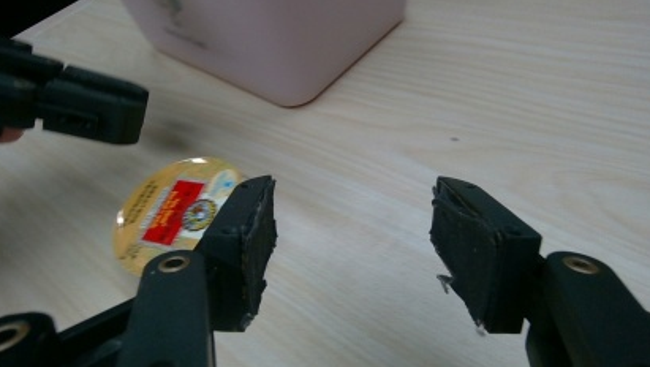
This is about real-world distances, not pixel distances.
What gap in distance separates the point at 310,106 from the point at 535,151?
5.40 inches

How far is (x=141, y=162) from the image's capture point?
0.23 meters

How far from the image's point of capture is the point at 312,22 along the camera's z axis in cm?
20.3

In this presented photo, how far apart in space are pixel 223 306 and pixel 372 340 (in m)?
0.09

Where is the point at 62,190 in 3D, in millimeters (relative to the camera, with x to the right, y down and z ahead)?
(-175, 5, 226)

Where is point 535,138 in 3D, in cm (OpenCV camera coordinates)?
(11.5, -2.5, 18.7)

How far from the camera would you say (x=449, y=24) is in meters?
0.27

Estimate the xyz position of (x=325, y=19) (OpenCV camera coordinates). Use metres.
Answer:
(0.000, -0.101, 0.210)

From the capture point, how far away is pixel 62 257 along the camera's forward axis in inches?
7.59

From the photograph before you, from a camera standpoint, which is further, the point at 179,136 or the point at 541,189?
the point at 179,136

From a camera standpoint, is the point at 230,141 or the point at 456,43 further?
the point at 456,43

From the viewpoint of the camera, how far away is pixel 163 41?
28.6cm

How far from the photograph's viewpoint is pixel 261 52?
0.669 ft

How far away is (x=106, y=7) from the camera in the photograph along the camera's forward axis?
41.3 cm

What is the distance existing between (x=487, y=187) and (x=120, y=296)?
0.19m

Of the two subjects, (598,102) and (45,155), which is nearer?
(598,102)

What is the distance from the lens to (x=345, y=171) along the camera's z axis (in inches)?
7.70

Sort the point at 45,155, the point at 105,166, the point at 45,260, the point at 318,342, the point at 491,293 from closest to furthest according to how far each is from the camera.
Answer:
the point at 491,293 → the point at 318,342 → the point at 45,260 → the point at 105,166 → the point at 45,155

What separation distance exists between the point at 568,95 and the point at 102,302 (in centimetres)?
28.1

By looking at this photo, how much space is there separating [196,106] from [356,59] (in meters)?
0.12

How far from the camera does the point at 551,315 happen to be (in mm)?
62

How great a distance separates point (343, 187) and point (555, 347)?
0.439ft

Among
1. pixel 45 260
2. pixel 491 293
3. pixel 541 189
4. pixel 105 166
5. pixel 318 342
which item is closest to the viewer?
pixel 491 293
